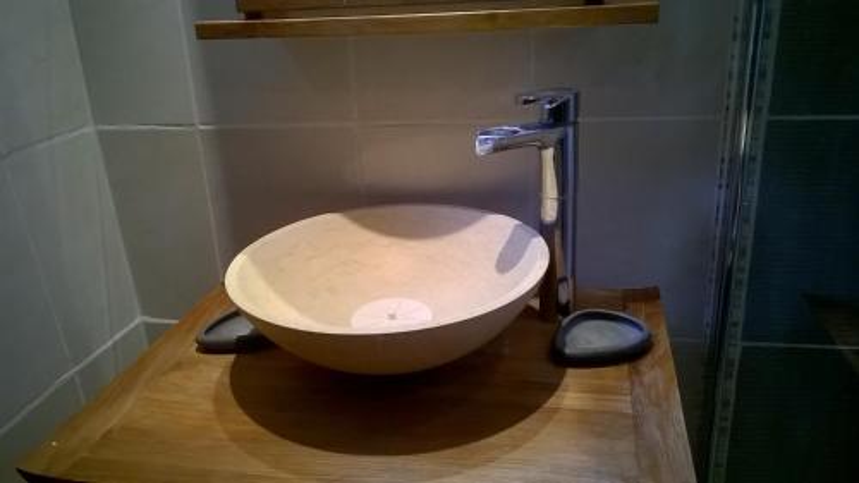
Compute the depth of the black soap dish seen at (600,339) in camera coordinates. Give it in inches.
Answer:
45.6 inches
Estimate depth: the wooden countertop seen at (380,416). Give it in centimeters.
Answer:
106.4 centimeters
